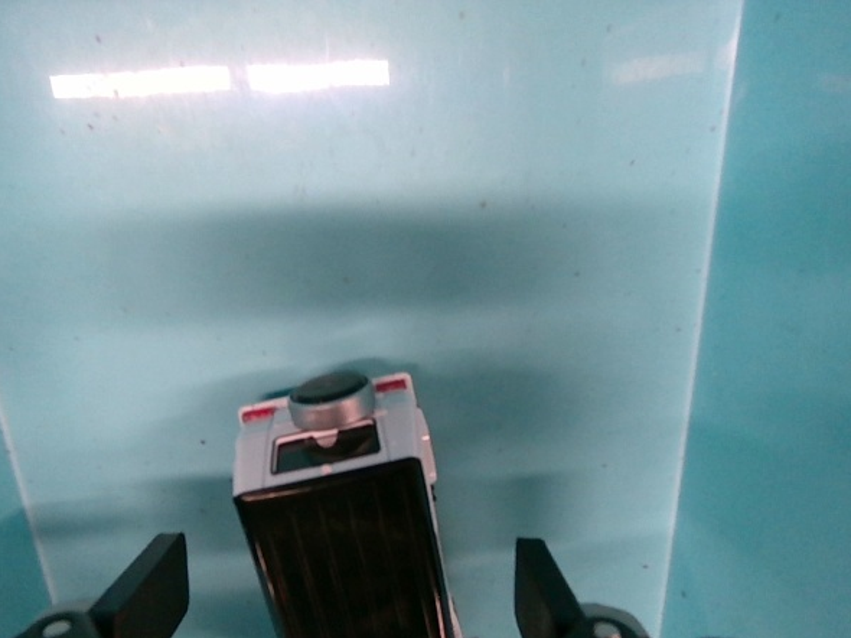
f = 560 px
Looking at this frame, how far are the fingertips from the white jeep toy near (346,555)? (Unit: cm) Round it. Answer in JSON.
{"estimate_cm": 3}
